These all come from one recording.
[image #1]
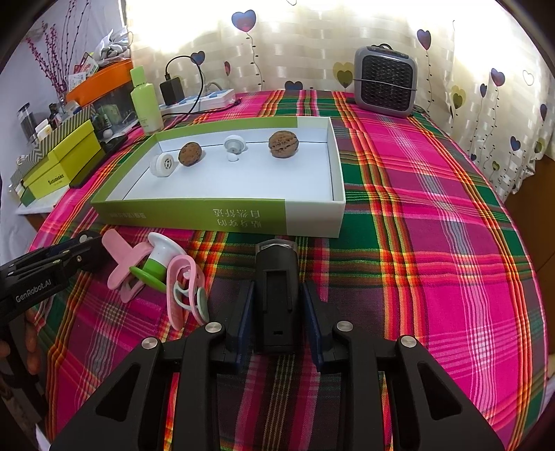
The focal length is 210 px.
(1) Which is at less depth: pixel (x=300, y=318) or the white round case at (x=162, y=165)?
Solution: The nearer one is pixel (x=300, y=318).
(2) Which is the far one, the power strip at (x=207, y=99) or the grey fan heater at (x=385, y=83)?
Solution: The power strip is the farther one.
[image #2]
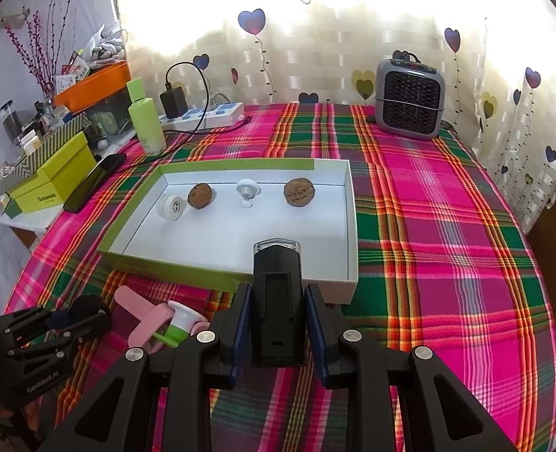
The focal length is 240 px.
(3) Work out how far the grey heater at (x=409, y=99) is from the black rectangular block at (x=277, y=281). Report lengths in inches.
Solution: Straight line: 14.1 inches.
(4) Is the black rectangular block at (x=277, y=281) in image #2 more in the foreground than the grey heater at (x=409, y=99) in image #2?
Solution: Yes.
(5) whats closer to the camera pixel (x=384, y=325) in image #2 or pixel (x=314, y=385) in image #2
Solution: Pixel (x=314, y=385) in image #2 is the nearer one.
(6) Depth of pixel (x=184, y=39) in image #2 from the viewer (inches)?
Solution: Roughly 16.9 inches.
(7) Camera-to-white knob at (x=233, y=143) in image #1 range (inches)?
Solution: The white knob at (x=233, y=143) in image #1 sits about 8.7 inches away.
